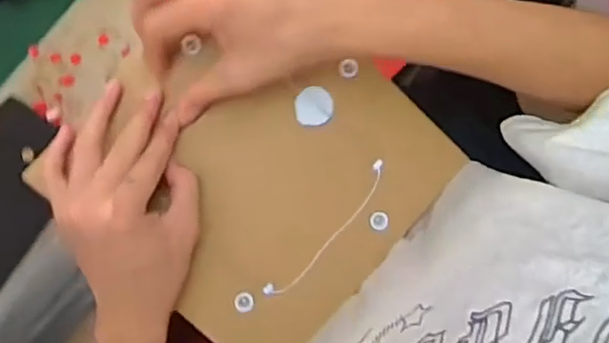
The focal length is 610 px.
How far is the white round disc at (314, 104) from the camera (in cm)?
43.1
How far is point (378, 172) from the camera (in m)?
0.429
